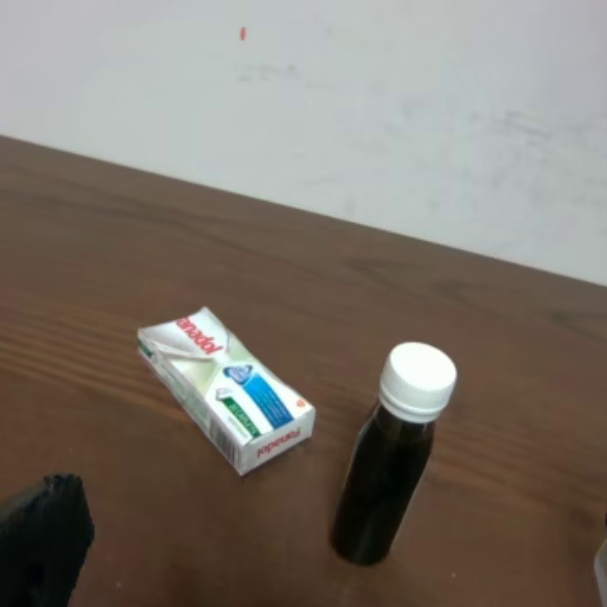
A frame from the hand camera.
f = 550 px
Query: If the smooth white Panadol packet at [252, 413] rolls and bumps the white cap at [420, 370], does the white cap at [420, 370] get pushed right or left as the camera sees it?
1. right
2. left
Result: 1
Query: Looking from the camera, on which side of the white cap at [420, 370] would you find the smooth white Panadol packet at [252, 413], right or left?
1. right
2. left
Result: 2
